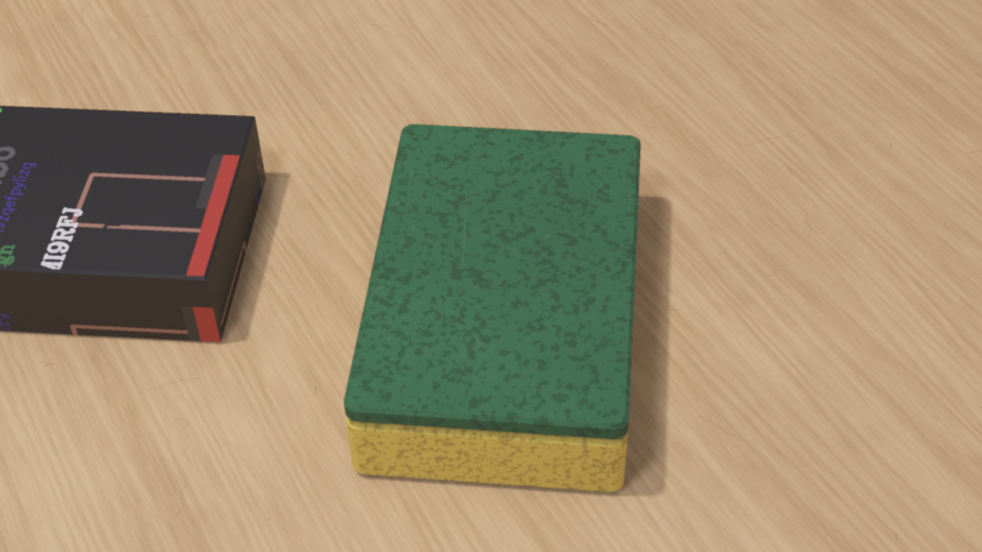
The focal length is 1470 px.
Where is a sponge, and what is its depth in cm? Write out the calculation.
Position in the image: (500, 310)
Edge pixels: (365, 299), (633, 314)
Apparent span = sqrt((633 - 365)^2 + (314 - 299)^2) = 268 px
True span ≈ 7.0 cm
Depth = focal length * true span / apparent span = 1470 * 7.0 / 268 = 38.4 cm
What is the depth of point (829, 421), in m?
0.39
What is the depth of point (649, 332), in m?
0.41
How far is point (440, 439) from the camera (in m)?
0.36
